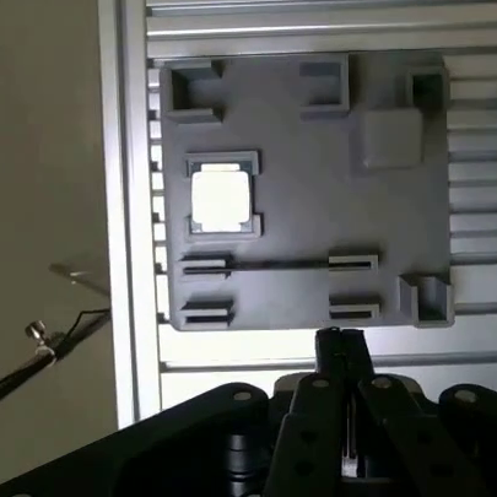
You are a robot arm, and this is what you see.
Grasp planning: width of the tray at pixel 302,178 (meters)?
0.215 m
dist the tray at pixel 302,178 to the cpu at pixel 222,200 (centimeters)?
6.2 cm
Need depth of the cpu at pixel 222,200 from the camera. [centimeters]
35.2 cm
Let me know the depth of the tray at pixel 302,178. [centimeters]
36.5 cm
